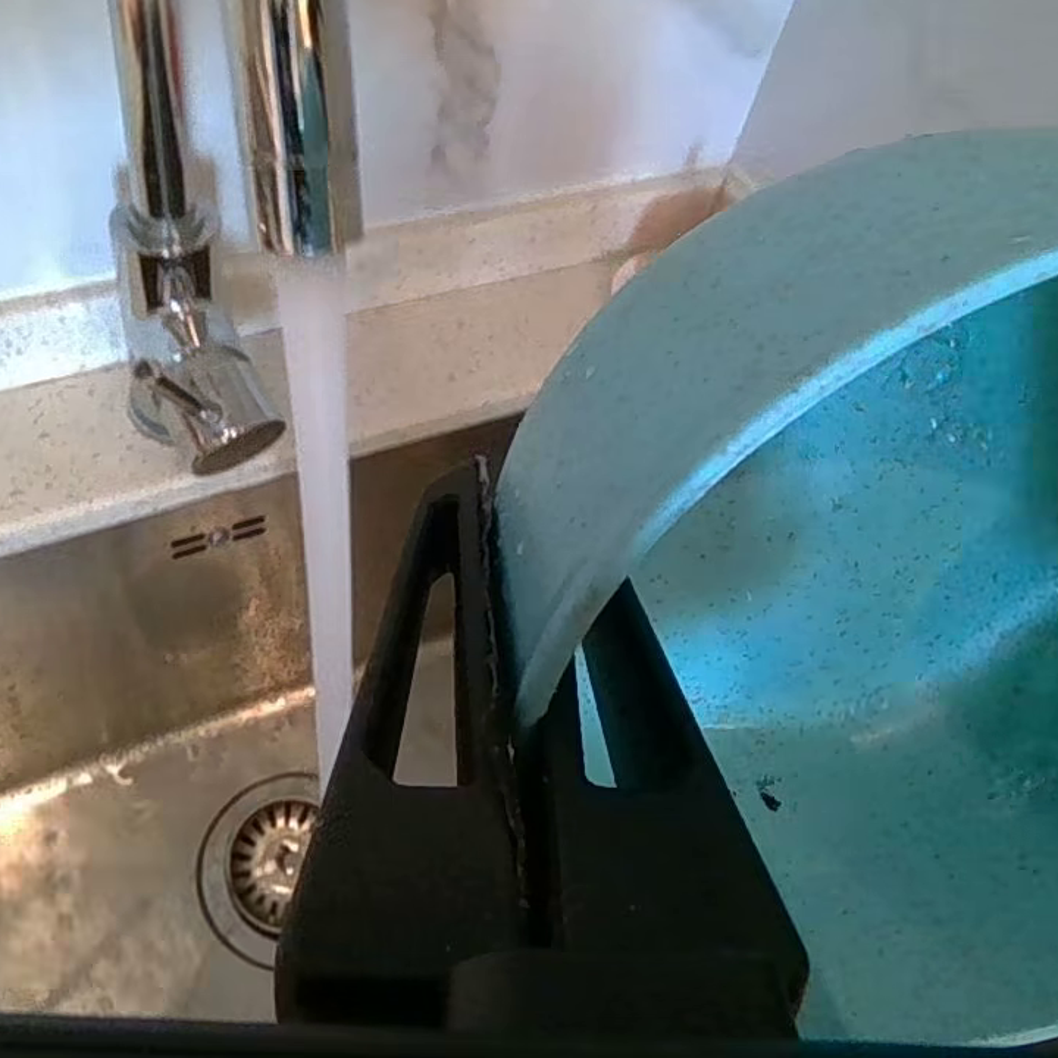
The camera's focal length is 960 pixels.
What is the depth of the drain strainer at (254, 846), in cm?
53.8
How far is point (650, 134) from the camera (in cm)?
55.8
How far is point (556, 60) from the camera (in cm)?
50.0
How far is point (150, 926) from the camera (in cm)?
52.6
